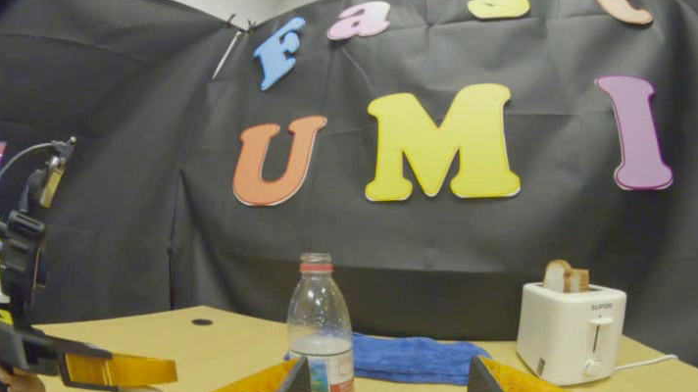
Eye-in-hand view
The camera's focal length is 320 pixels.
the white toaster at column 572, row 334 depth: 30.5cm.
depth reading for the bottle at column 322, row 354: 24.6cm.
the spot at pixel column 242, row 327 range from camera: 70.1cm.
the spot at pixel column 540, row 294 or the spot at pixel column 481, row 318 farther away: The spot at pixel column 481, row 318.
